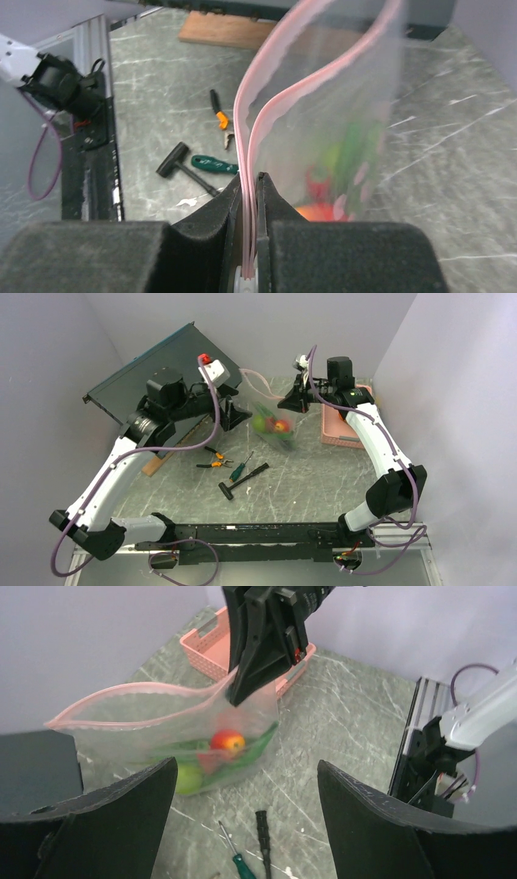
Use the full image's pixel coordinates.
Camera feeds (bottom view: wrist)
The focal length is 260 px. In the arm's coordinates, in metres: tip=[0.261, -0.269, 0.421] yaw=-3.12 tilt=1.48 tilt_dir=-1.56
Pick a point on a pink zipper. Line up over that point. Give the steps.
Pink zipper: at (141, 685)
Going straight down, the gripper lands at: (249, 864)
Gap right in the picture ≈ -0.114 m
Gap up in the picture ≈ 0.124 m
Picture right, in the arm's axes = (cos(yaw), sin(yaw)) = (cos(-3.12), sin(-3.12)) = (-1.000, -0.022)
Picture up, in the arm's axes = (-sin(yaw), cos(yaw)) = (0.022, -1.000)
Move = gap right * picture right + gap up * picture up = -0.114 * (-1.000, -0.022) + 0.124 * (0.022, -1.000) = (0.117, -0.121) m
Target = tip + move = (0.261, -0.269) + (0.117, -0.121) = (0.378, -0.390) m
Distance to move = sqrt(0.117^2 + (-0.121)^2) = 0.168 m
Lined up to begin with (within 0.02 m)? 0.168 >= 0.02, so no
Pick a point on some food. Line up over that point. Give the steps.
Food: at (226, 742)
Going straight down, the gripper lands at: (249, 864)
Gap right in the picture ≈ -0.038 m
Gap up in the picture ≈ 0.143 m
Picture right, in the arm's axes = (cos(yaw), sin(yaw)) = (cos(-3.12), sin(-3.12)) = (-1.000, -0.022)
Picture up, in the arm's axes = (-sin(yaw), cos(yaw)) = (0.022, -1.000)
Move = gap right * picture right + gap up * picture up = -0.038 * (-1.000, -0.022) + 0.143 * (0.022, -1.000) = (0.041, -0.142) m
Target = tip + move = (0.261, -0.269) + (0.041, -0.142) = (0.302, -0.411) m
Distance to move = sqrt(0.041^2 + (-0.142)^2) = 0.148 m
Lined up to begin with (within 0.02 m)? 0.148 >= 0.02, so no
